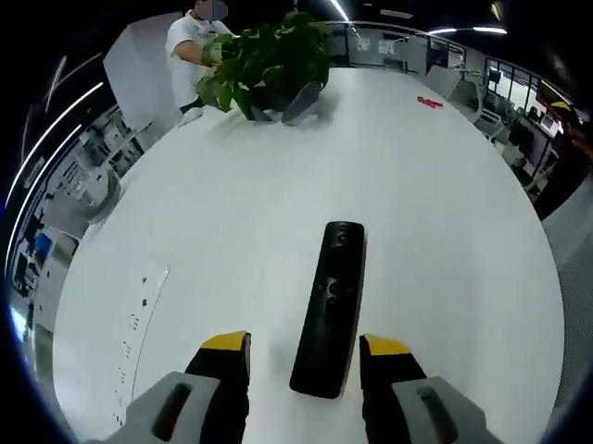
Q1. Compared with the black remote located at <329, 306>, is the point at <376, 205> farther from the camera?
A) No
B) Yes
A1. B)

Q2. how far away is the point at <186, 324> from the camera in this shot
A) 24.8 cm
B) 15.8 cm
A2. B)

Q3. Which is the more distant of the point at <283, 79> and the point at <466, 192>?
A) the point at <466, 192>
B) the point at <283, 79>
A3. B)

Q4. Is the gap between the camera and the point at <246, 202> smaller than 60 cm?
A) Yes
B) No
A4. A)

